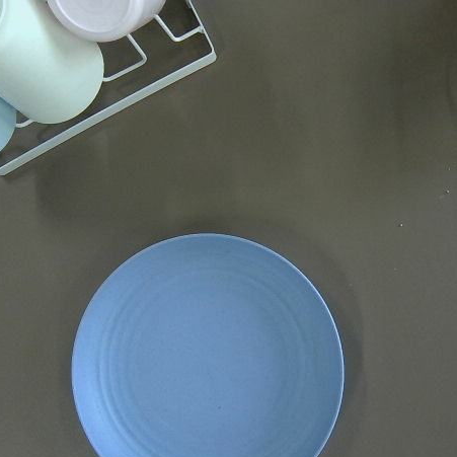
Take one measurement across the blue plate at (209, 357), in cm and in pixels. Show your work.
True size ≈ 22.3 cm
Edge pixels: (73, 360), (341, 360)
Apparent size = 341 − 73 = 268 px
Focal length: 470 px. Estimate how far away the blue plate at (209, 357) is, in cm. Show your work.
Depth = focal length × true size ÷ apparent size = 470 × 22.3 ÷ 268 = 39.1 cm
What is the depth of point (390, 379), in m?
0.402
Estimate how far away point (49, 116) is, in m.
0.337
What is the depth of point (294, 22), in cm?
42.2
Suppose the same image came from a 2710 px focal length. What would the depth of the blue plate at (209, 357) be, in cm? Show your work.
Depth = focal length × true size ÷ apparent size = 2710 × 22.3 ÷ 268 = 225.5 cm
